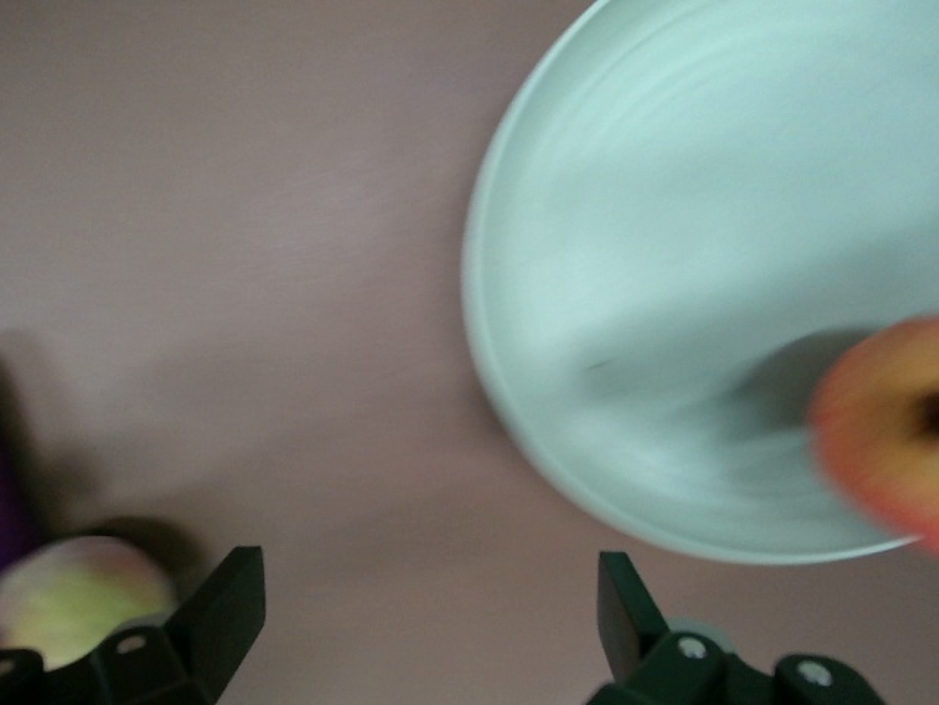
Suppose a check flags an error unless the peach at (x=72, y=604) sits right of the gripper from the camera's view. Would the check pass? No
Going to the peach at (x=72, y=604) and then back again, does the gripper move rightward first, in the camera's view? No
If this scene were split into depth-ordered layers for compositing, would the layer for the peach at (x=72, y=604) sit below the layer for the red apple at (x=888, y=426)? Yes
